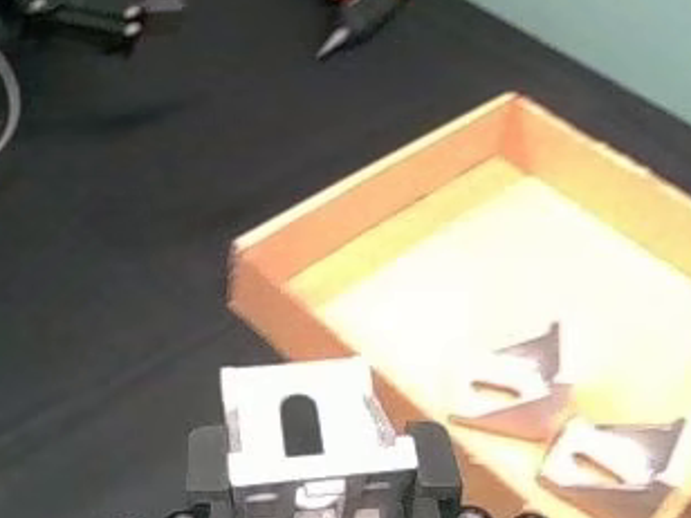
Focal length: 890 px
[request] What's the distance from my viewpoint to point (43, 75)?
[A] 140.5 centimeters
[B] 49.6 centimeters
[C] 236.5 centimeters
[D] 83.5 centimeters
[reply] [B] 49.6 centimeters
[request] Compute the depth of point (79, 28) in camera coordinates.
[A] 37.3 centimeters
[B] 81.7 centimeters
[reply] [A] 37.3 centimeters
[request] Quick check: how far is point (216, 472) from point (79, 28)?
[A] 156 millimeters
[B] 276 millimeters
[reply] [B] 276 millimeters
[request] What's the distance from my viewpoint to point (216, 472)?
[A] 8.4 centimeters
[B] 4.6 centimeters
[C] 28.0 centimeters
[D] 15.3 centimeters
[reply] [D] 15.3 centimeters
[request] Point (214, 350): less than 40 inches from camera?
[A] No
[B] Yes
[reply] [B] Yes
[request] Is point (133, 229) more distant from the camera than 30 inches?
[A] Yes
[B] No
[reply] [B] No
